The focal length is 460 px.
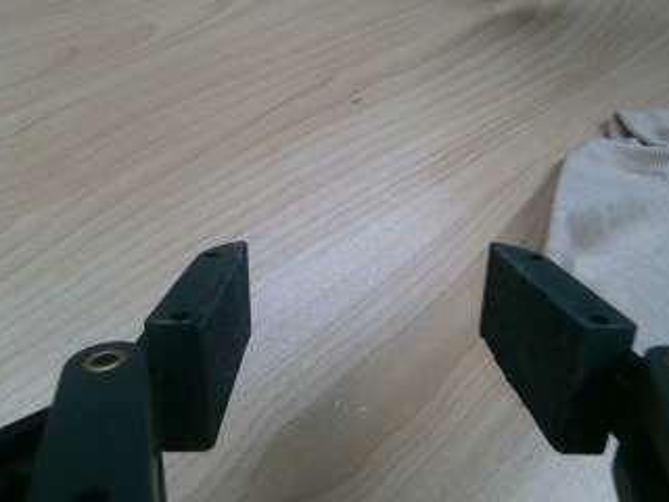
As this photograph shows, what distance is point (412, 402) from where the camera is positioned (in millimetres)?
140

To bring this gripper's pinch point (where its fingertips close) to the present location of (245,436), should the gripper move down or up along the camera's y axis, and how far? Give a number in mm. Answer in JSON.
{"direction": "down", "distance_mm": 46}

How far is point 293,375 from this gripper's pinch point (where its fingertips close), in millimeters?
46

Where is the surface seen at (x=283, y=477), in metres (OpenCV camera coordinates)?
(-0.014, 0.063, 0.125)

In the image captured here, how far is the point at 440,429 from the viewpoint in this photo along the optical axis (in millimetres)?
136

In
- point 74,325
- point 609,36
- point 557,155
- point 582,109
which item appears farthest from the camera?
point 609,36

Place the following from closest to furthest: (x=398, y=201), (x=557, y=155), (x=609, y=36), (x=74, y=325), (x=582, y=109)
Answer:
(x=74, y=325) → (x=398, y=201) → (x=557, y=155) → (x=582, y=109) → (x=609, y=36)

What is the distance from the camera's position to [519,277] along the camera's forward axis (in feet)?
0.289

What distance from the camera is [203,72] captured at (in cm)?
22.6

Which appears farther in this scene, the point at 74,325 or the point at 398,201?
the point at 398,201

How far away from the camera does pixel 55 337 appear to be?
5.56 inches

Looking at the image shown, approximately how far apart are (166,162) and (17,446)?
146 millimetres

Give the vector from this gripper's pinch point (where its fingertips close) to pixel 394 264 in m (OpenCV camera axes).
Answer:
(0.015, -0.003, 0.055)

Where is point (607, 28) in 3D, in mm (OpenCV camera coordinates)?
(171, -139, 285)

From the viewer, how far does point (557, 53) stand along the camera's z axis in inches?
10.38

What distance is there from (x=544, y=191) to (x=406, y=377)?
0.108 meters

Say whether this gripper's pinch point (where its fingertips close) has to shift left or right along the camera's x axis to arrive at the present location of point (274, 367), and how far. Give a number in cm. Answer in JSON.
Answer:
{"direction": "left", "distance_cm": 2.6}

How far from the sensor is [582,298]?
7.7 cm

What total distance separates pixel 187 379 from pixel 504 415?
107mm

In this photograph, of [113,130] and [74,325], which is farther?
[113,130]

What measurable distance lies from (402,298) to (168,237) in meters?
0.088

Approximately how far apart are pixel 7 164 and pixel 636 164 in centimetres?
26.8

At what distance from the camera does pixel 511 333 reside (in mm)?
91

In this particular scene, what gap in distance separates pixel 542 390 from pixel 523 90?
20.3 cm

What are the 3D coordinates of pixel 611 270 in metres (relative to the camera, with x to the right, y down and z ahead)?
(0.106, 0.008, 0.174)

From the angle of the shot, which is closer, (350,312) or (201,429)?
(201,429)

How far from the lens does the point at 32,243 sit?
160mm
